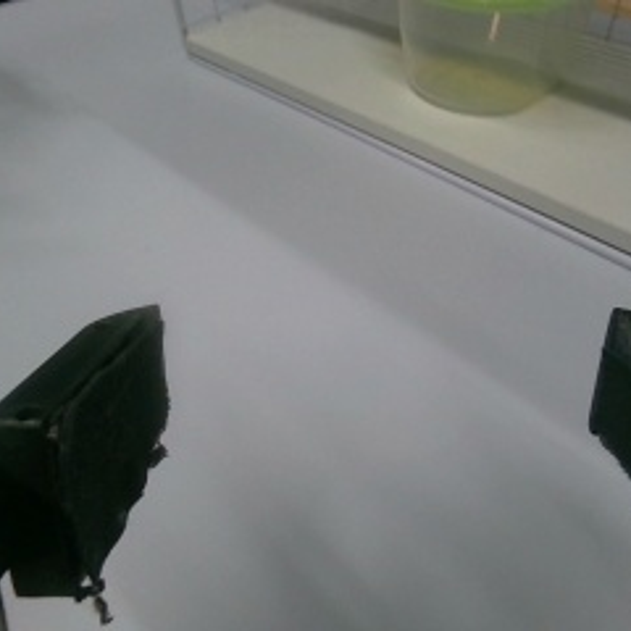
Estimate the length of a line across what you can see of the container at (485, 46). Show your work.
True size ≈ 7.4 cm
Edge pixels: (406, 57), (563, 57)
Size in the image = 563 - 406 = 157 px
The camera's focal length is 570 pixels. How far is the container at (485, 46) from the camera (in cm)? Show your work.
Depth = focal length * true size / size in the image = 570 * 7.4 / 157 = 26.9 cm
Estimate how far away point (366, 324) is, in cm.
21.4
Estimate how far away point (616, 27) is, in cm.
33.3
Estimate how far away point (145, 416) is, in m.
0.083
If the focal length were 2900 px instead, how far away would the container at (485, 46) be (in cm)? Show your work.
Depth = focal length * true size / size in the image = 2900 * 7.4 / 157 = 136.7 cm
